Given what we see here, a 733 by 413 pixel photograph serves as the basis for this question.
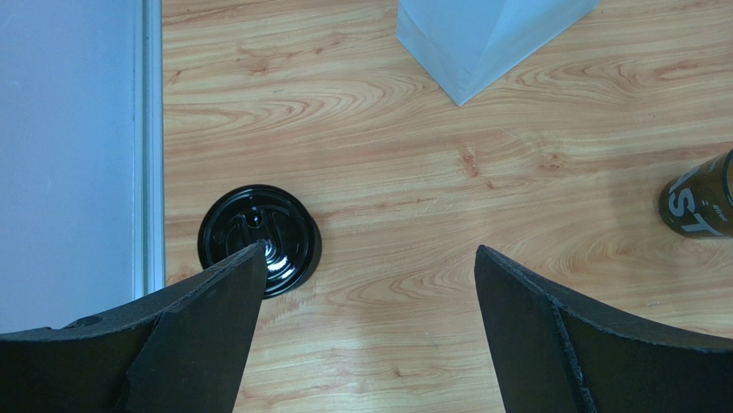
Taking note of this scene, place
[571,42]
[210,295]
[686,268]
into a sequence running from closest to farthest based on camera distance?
[210,295]
[686,268]
[571,42]

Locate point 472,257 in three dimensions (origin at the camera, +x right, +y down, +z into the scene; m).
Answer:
(0.101, 0.048, 0.373)

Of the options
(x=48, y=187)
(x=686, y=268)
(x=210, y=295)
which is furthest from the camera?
(x=686, y=268)

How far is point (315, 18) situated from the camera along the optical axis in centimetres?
42.9

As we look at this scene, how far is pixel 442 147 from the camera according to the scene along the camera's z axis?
397 mm

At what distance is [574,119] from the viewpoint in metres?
0.40

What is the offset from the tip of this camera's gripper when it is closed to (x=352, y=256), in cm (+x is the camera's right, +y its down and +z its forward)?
(-1.9, 2.7, 22.5)

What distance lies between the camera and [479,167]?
1.287 ft

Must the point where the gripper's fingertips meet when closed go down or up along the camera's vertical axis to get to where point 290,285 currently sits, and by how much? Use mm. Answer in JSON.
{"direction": "down", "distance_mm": 40}

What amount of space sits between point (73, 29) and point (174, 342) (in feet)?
1.48

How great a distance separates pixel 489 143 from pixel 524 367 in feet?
1.08

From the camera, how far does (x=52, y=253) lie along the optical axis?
1.064ft

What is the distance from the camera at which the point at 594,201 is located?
38.5 centimetres

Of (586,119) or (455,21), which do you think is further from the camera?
(586,119)

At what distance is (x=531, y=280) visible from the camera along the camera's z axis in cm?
10.5

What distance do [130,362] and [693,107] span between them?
0.54m

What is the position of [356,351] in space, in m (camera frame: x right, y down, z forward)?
(-0.015, 0.135, 0.356)

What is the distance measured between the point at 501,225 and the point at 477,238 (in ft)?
0.10

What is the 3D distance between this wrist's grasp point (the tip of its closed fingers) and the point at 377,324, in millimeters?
231

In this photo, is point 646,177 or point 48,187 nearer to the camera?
point 48,187

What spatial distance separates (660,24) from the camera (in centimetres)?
42.6

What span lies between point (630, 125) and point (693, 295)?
0.606ft

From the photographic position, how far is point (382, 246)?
376 millimetres

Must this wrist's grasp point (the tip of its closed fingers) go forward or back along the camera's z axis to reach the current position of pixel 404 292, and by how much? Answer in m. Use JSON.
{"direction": "forward", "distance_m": 0.217}

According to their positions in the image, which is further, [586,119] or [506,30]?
[586,119]

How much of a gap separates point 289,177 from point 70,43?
10.12 inches

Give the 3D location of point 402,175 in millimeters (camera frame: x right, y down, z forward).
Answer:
(33, -36, 391)
